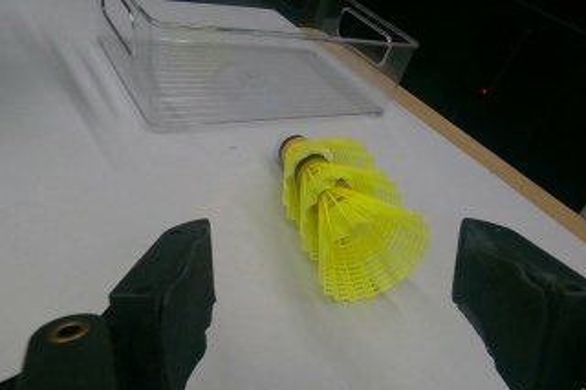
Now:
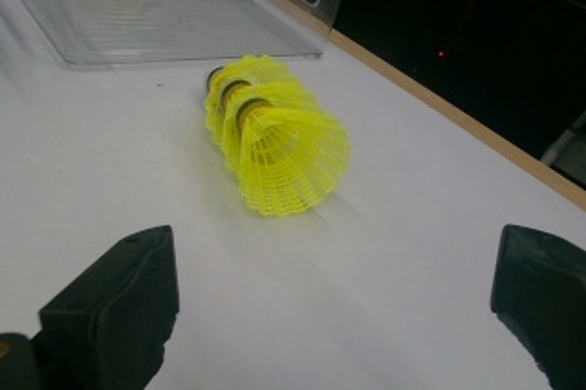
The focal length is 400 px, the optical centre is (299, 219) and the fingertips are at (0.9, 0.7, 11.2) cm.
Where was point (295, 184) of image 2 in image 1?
[367, 265]
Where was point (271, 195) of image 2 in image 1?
[344, 277]
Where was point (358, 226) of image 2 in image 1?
[427, 313]
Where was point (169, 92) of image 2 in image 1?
[241, 155]
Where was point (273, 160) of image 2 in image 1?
[346, 239]
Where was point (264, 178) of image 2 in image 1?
[337, 259]
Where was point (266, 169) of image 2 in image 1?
[339, 249]
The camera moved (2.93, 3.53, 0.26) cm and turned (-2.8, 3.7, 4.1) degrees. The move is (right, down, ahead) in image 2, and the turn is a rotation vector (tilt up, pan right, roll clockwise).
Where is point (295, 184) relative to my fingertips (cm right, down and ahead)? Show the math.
In image 1: (367, 265)
Lens distortion: small
With the camera's turn undone = (367, 265) rotated by (2.8, -3.7, -4.1) degrees = (343, 241)
Shift in y = 241 - 184 = 57 px
Pixels from centre = 241 - 219 = 22 px
Depth = (focal length * move down - pixels from centre * move ahead) / shift = (400 * 3.53 - 22 * 0.26) / 57 = (1412 - 5.72) / 57 = 1406.28 / 57 = 24.7 cm
Right of the camera = (x - centre x) * depth / focal length = (295 - 299) * 24.7 / 400 = -0.2 cm
Down from the camera = (y - centre y) * depth / focal length = (184 - 219) * 24.7 / 400 = -2.2 cm
From the fingertips = (right, down, depth) - fingertips = (-0.2, -2.2, 24.7) - (0.9, 0.7, 11.2) = (-1.1, -2.9, 13.5) cm
Between the fingers? no
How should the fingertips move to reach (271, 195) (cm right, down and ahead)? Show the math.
In image 1: (344, 277)
Lens distortion: small
With the camera's turn undone = (344, 277) rotated by (2.8, -3.7, -4.1) degrees = (321, 255)
Shift in y = 255 - 195 = 60 px
Pixels from centre = 255 - 219 = 36 px
Depth = (focal length * move down - pixels from centre * move ahead) / shift = (400 * 3.53 - 36 * 0.26) / 60 = (1412 - 9.36) / 60 = 1402.64 / 60 = 23.4 cm
Right of the camera = (x - centre x) * depth / focal length = (271 - 299) * 23.4 / 400 = -1.6 cm
Down from the camera = (y - centre y) * depth / focal length = (195 - 219) * 23.4 / 400 = -1.4 cm
From the fingertips = (right, down, depth) - fingertips = (-1.6, -1.4, 23.4) - (0.9, 0.7, 11.2) = (-2.5, -2.1, 12.2) cm
Between the fingers? no
